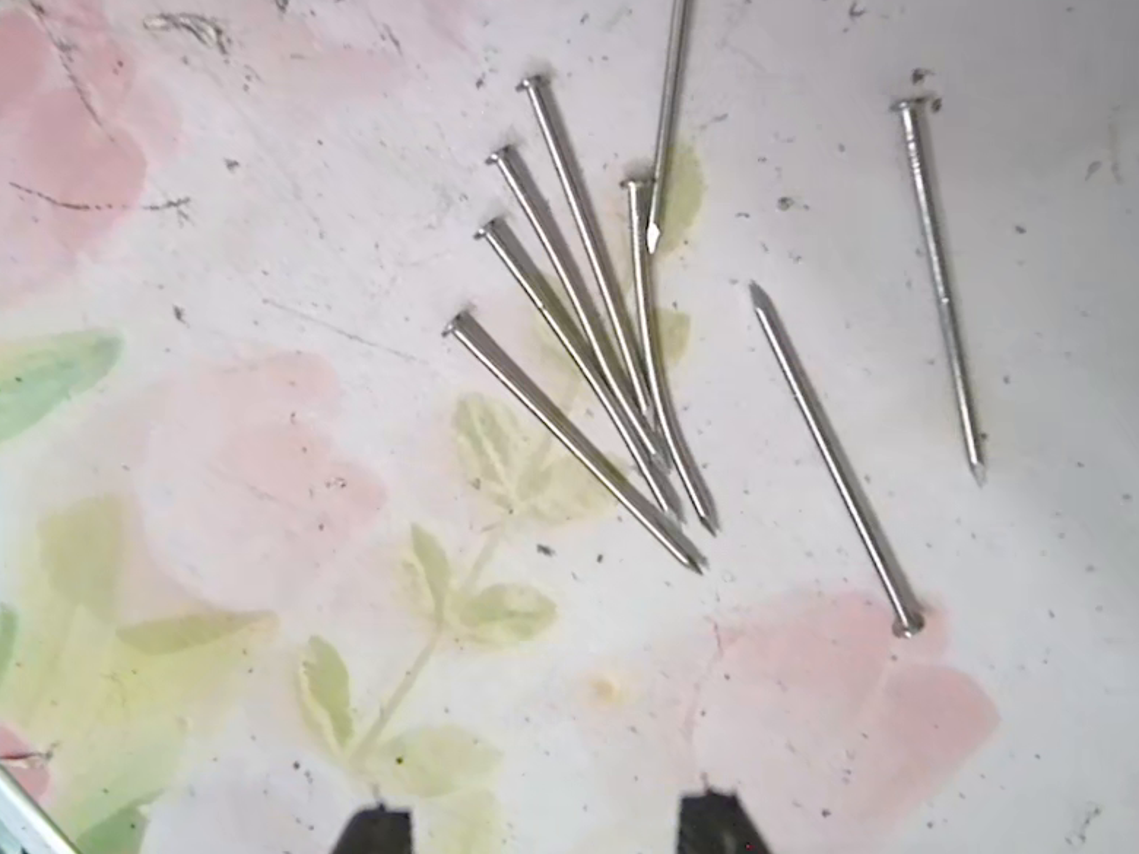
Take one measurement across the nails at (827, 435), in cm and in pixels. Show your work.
Physical size ≈ 7.5 cm
Opposite edges: (761, 286), (915, 635)
Size in pixels = sqrt((915 - 761)^2 + (635 - 286)^2) = 381 px
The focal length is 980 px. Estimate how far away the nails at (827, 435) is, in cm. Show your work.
Distance from the camera = focal length * physical size / size in pixels = 980 * 7.5 / 381 = 19.3 cm
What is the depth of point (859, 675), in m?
0.212
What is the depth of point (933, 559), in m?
0.206
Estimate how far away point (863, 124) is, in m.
0.199
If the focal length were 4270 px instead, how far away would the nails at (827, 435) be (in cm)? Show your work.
Distance from the camera = focal length * physical size / size in pixels = 4270 * 7.5 / 381 = 84.1 cm
